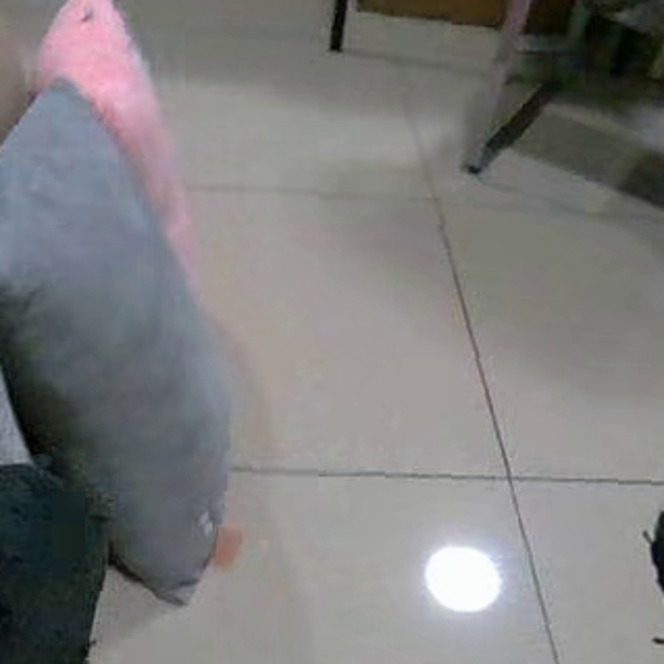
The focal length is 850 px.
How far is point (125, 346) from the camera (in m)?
0.614
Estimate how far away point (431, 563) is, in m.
0.884
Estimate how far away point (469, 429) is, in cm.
100.6
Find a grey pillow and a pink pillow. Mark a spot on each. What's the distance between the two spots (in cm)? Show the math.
Grey pillow: pixel (90, 313), depth ≈ 57.7 cm
Pink pillow: pixel (90, 50), depth ≈ 76.3 cm
Gap in the image plane ≈ 27.3 cm
Depth gap = 76.3 - 57.7 = 18.6 cm
Straight-line distance = √(gap in the image plane² + depth gap²) = √(27.3² + 18.6²) = 33.0 cm
